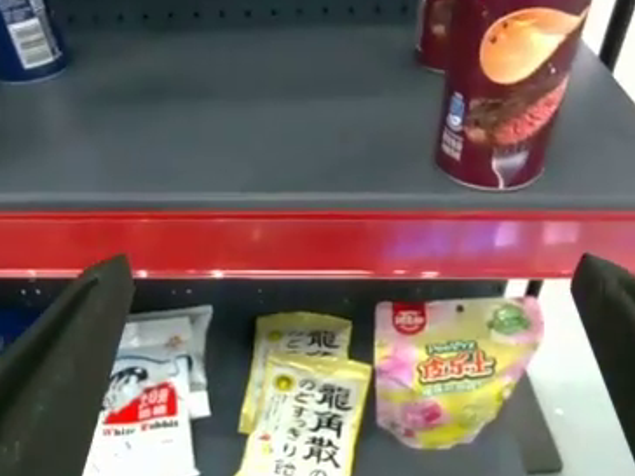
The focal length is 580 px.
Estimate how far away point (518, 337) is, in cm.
59.8
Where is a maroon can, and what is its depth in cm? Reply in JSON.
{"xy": [518, 18], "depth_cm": 27.9}
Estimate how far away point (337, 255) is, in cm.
34.2
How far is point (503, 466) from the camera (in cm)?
69.4
